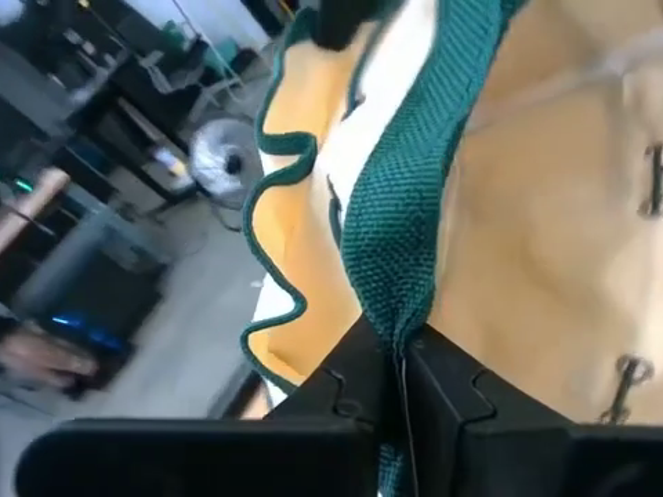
Order the green trim strip at (384, 282) and the point at (178, 348) by distance to the camera: which is closest? the green trim strip at (384, 282)
Does the point at (79, 195) fall at a range of less than 10 ft from the camera? yep
I'd like the distance from the camera to the point at (20, 66). I need it in feet. 8.8 ft
How far away does the point at (47, 345) sit from the point where this was shot (feet)? 7.5 ft
Who is nearer to the camera, the point at (148, 218) or the point at (242, 111)? the point at (148, 218)
Give an estimate of the distance between the point at (178, 348) and the green trim strip at (384, 282). I need it in feet. 7.5 ft
I'd like the distance from the camera to the point at (187, 365). I need it in feet. 6.7 ft
